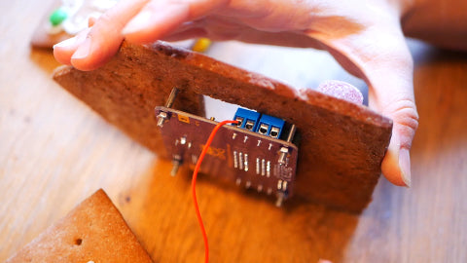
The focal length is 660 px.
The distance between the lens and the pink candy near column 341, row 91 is 26.4 cm.
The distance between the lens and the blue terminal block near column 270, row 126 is 26.0 cm.
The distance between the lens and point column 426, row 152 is 32.0 cm.
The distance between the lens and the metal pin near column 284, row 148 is 25.8 cm.
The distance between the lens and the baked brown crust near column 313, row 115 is 24.7 cm.
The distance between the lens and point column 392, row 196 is 31.2 cm.
